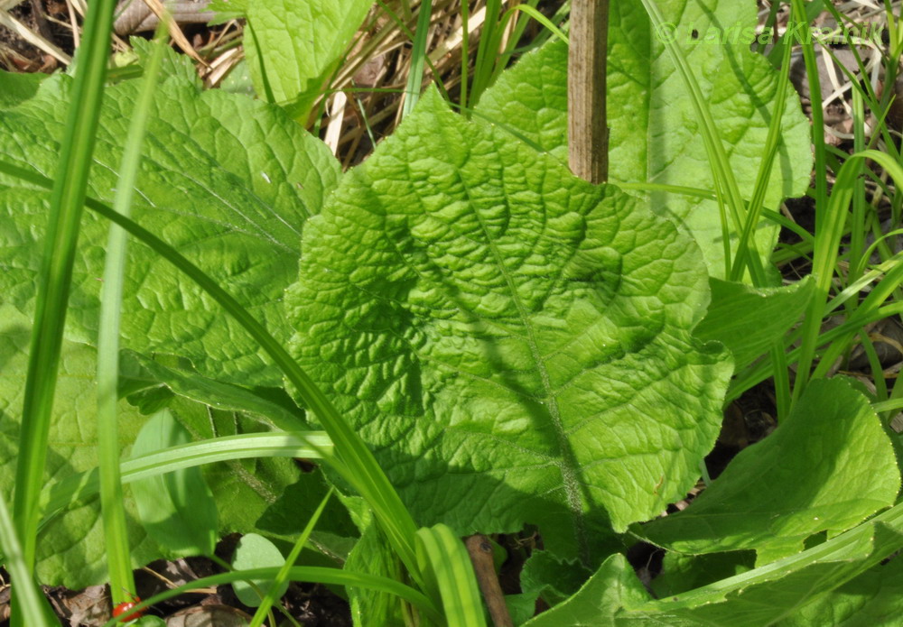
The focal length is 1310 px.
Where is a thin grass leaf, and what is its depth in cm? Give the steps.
Position in the image: (111, 340)
Edge pixels: (116, 602), (161, 20)
Size in pixels = √((161 − 116)² + (602 − 20)²) = 584 px
Real size ≈ 20.0 cm
Depth = focal length × real size ÷ size in pixels = 1310 × 20.0 ÷ 584 = 44.9 cm
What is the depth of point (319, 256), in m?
0.492
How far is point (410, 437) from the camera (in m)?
0.540
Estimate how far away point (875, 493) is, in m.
0.499
